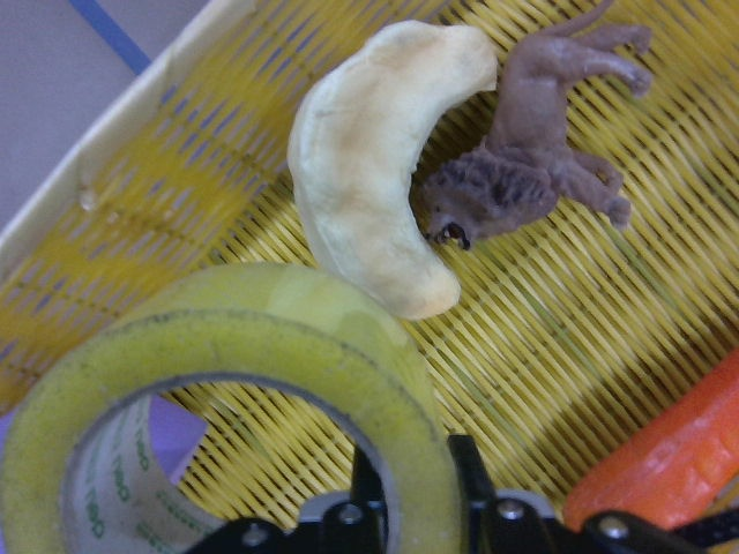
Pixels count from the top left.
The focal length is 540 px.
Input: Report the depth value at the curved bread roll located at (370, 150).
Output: 19.2 centimeters
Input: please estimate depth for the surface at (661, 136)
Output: 22.3 centimeters
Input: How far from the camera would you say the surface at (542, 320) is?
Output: 23.3 centimeters
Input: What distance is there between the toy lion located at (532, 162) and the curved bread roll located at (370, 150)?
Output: 6.3 centimeters
